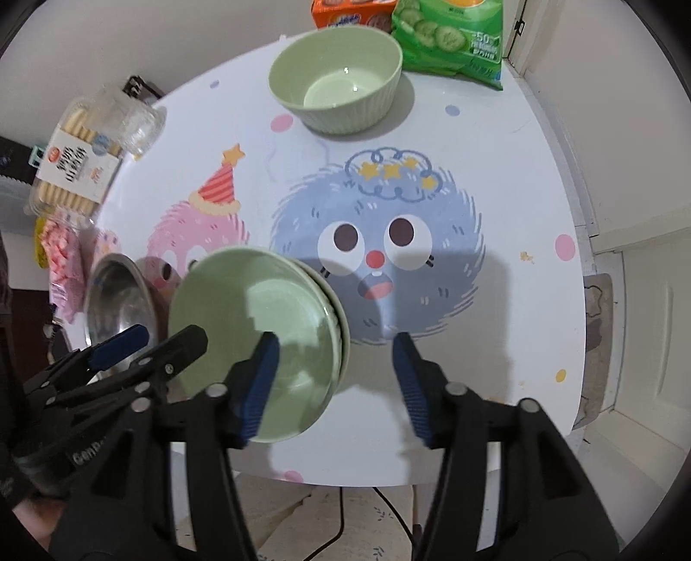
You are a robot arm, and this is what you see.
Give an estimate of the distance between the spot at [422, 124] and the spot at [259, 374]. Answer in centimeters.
23.5
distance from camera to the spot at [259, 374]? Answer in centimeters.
8.6
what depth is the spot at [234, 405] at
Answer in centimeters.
6.9
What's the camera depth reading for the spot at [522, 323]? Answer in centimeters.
17.7
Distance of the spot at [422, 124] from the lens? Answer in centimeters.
20.8
